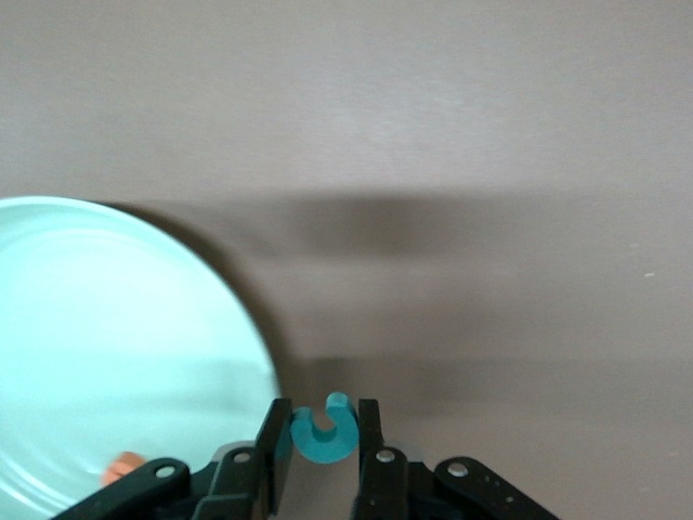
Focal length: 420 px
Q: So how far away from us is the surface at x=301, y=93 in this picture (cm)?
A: 18.2 cm
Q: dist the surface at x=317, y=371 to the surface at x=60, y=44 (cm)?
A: 19.0 cm
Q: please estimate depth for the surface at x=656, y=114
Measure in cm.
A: 17.3 cm
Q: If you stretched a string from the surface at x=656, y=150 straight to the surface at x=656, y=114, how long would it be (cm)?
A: 1.5 cm
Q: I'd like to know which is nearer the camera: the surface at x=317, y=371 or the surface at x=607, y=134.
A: the surface at x=607, y=134
